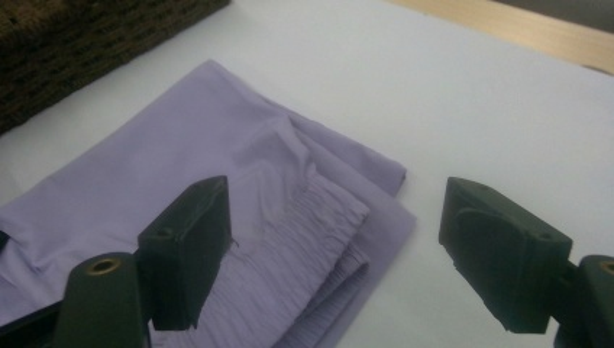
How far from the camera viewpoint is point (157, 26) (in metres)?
0.299

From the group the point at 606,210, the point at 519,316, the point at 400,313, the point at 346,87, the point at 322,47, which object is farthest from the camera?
the point at 322,47

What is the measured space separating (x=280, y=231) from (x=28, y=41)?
249 mm

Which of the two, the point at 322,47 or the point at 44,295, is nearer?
the point at 44,295

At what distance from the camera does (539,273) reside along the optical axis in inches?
2.57

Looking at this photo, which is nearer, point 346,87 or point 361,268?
point 361,268

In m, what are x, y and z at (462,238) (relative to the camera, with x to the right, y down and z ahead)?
(0.043, 0.017, 0.086)

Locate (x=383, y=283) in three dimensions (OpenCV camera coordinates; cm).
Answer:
(4.2, 5.9, 17.0)

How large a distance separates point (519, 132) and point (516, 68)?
0.230 feet

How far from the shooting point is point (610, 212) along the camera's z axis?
0.183 metres

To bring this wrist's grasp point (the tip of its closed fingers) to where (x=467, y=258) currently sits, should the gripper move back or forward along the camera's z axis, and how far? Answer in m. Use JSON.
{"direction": "back", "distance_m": 0.028}

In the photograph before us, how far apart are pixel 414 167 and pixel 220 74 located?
160 mm

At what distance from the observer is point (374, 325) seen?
6.28 inches

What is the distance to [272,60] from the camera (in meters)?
0.284

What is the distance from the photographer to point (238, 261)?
15.2 cm

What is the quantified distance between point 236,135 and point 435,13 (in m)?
0.264

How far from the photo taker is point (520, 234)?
67 mm

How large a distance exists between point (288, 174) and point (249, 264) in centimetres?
5.7

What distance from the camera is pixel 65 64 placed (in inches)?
10.36

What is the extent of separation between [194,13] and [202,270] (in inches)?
12.59

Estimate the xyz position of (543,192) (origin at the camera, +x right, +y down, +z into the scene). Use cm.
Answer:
(14.7, 1.1, 19.3)

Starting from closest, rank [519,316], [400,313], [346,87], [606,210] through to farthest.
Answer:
[519,316] → [400,313] → [606,210] → [346,87]

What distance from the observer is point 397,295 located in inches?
6.56

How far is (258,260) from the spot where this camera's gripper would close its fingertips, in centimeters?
6.0

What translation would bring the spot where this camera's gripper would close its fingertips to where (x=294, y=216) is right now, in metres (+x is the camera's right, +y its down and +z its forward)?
(-0.015, 0.014, 0.053)

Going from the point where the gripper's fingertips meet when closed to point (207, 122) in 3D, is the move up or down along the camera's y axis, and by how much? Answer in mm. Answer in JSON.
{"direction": "up", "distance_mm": 46}

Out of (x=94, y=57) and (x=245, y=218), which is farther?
(x=94, y=57)
